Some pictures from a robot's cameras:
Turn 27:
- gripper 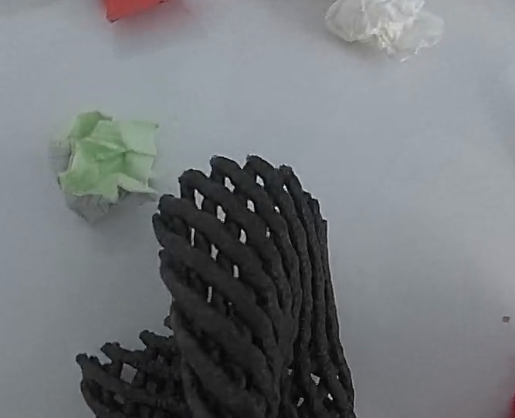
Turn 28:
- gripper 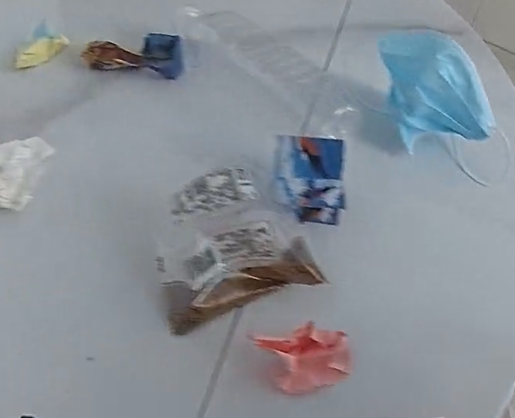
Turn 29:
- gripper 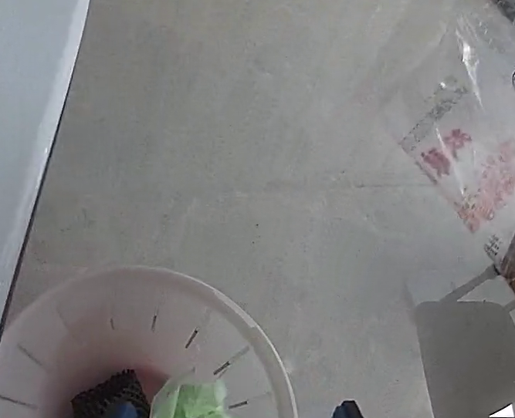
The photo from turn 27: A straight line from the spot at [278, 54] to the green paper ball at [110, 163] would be 11 centimeters long.
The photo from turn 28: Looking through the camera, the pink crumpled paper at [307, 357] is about 27 centimeters away.
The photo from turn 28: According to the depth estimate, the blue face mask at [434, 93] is 37 centimeters from the camera.
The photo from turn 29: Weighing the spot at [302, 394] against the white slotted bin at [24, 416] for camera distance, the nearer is the white slotted bin at [24, 416].
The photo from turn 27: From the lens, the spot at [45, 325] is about 16 centimeters away.
